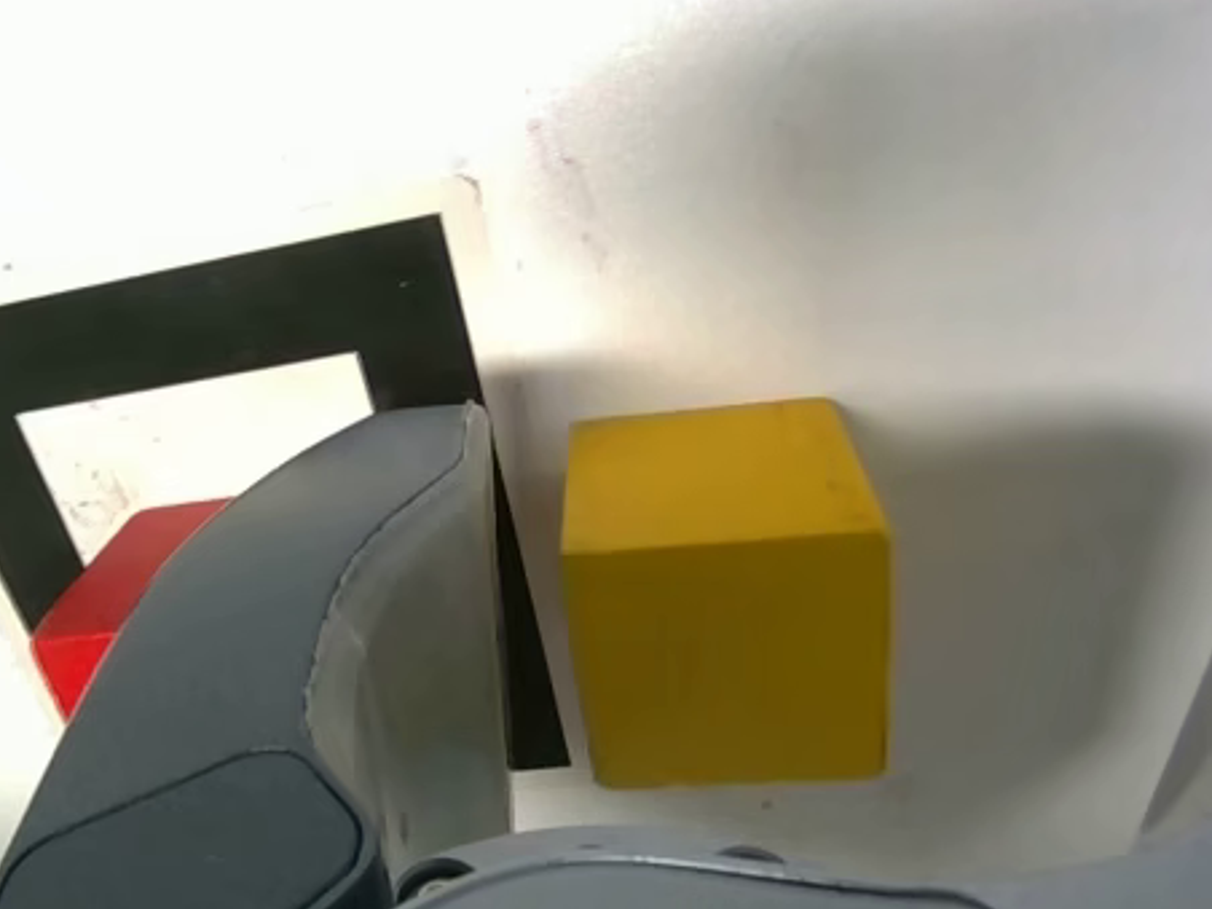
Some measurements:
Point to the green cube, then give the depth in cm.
The camera can't see the green cube from here.
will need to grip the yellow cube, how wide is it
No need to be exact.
4 cm.
